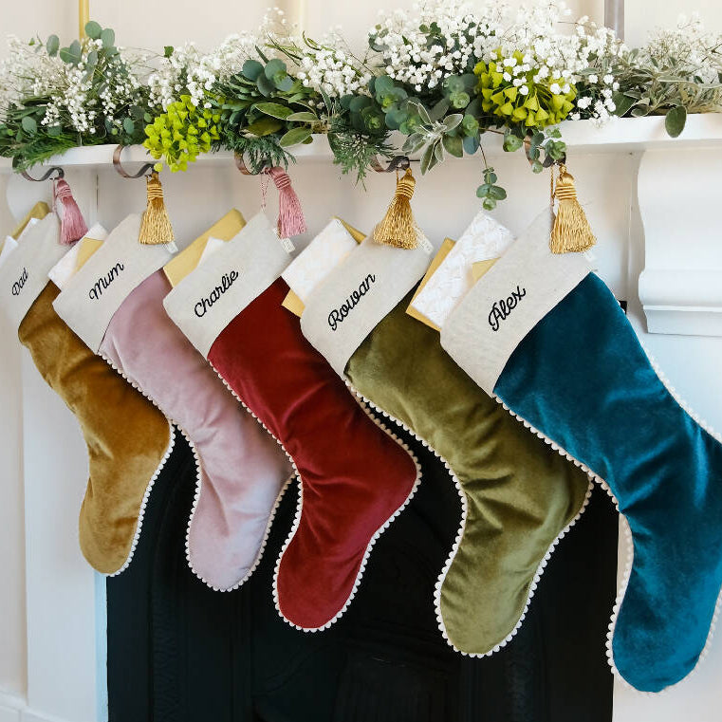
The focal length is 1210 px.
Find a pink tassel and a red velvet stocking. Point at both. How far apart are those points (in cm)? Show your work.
Pink tassel: pixel (286, 204), depth ≈ 146.1 cm
Red velvet stocking: pixel (319, 455), depth ≈ 146.8 cm
Offset in the image plane ≈ 30.5 cm
Depth offset = 146.8 - 146.1 = 0.7 cm
Distance = sqrt(offset in the image plane^2 + depth offset^2) = sqrt(30.5^2 + 0.7^2) = 30.5 cm
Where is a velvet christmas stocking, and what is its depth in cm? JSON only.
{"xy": [604, 432], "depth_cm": 128.5}
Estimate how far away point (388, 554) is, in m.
1.586
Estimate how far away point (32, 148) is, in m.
1.562
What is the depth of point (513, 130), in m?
1.279
